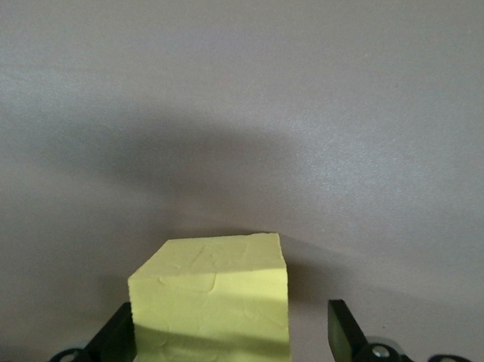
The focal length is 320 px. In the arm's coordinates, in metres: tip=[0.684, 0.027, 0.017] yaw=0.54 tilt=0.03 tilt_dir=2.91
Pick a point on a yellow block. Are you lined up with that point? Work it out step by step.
Yellow block: at (212, 311)
Spot straight below the gripper: (235, 305)
Gap right in the image ≈ -0.005 m
Gap up in the image ≈ 0.016 m
Image right, in the arm's axes = (cos(yaw), sin(yaw)) = (cos(0.54), sin(0.54)) = (0.858, 0.514)
Image up, in the arm's axes = (-sin(yaw), cos(yaw)) = (-0.514, 0.858)
Move = gap right × image right + gap up × image up = -0.005 × (0.858, 0.514) + 0.016 × (-0.514, 0.858) = (-0.013, 0.011) m
Target = tip + move = (0.684, 0.027) + (-0.013, 0.011) = (0.671, 0.038) m
Distance to move = √((-0.013)² + 0.011²) = 0.017 m
Lined up (within 0.02 m)? 0.017 < 0.02, so yes
